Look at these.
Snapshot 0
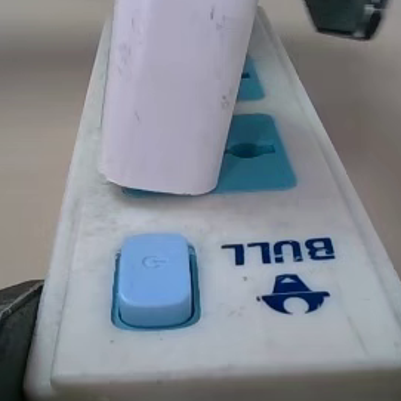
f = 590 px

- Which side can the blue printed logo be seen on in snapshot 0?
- right
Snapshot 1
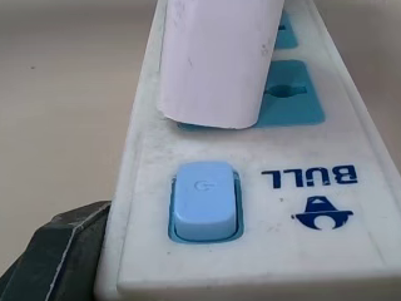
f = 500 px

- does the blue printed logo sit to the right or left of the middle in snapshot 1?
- right
